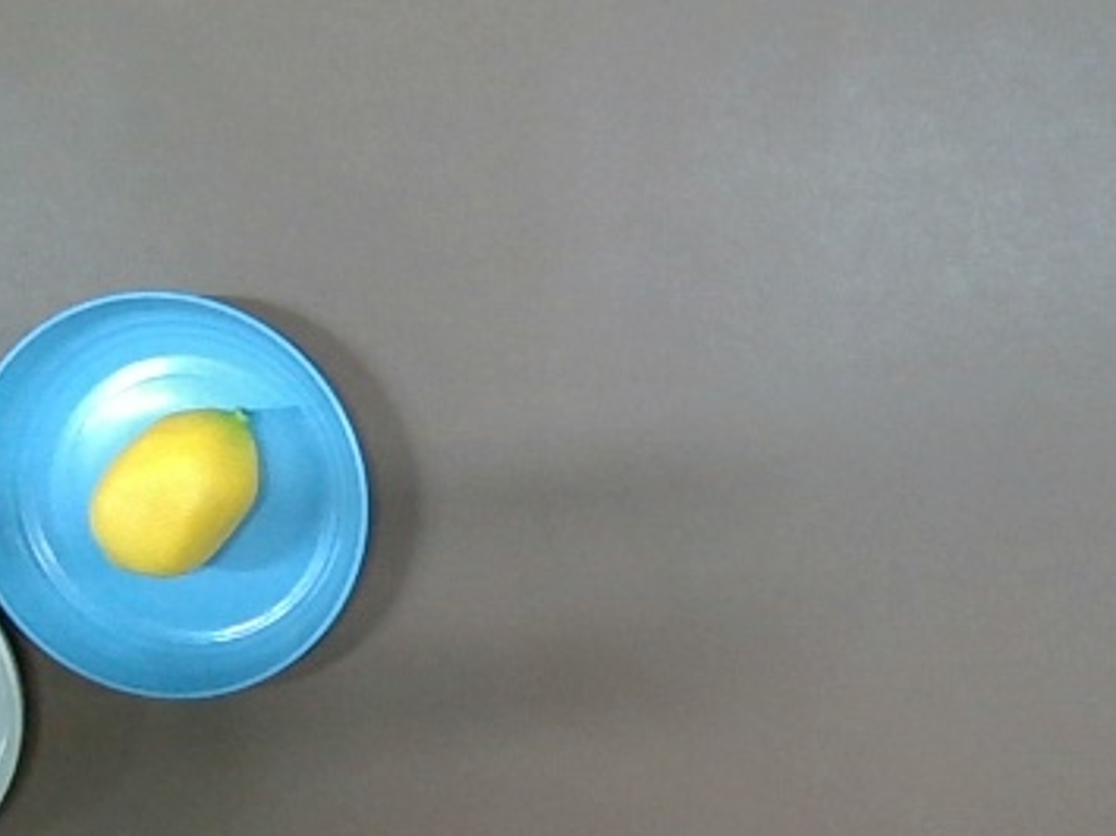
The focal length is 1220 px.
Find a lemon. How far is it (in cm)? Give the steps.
Location: (177, 488)
Opposite edges: (111, 561), (247, 425)
Apparent size = sqrt((247 - 111)^2 + (561 - 425)^2) = 192 px
Actual size ≈ 8.4 cm
Distance = focal length * actual size / apparent size = 1220 * 8.4 / 192 = 53.4 cm
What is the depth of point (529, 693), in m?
0.601
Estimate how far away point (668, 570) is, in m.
0.591
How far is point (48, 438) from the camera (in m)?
0.578
